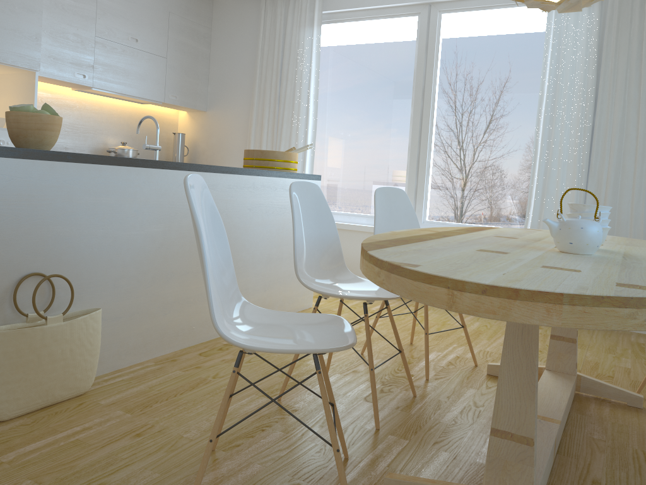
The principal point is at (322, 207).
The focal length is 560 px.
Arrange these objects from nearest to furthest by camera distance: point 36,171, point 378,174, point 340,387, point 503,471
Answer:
point 503,471
point 36,171
point 340,387
point 378,174

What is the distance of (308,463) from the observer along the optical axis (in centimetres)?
179

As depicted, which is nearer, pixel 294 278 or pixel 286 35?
pixel 294 278

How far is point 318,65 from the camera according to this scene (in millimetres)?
5143

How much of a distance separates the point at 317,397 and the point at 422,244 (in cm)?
95

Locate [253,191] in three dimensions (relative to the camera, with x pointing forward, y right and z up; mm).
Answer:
(3285, -410, 92)

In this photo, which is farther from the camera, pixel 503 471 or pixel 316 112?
pixel 316 112

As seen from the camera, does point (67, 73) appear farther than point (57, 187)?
Yes

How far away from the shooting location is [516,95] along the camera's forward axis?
4.40 meters

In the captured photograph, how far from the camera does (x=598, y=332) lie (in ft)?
12.6

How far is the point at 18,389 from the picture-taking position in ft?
6.39

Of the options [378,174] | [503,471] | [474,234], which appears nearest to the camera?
[503,471]

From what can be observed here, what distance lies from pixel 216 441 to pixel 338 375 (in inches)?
35.9

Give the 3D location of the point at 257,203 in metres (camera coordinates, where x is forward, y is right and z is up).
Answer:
(3.33, -0.39, 0.02)

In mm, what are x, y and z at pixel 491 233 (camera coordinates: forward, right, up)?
(2424, 733, -116)

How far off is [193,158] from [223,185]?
3.01m

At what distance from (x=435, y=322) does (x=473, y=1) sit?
2591 millimetres

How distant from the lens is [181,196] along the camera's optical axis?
2.77m

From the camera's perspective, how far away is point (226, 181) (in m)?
3.06

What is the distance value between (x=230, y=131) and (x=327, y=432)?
409 cm

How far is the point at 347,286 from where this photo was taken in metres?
2.45

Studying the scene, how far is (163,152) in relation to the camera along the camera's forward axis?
5.86m

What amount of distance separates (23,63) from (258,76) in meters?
2.14
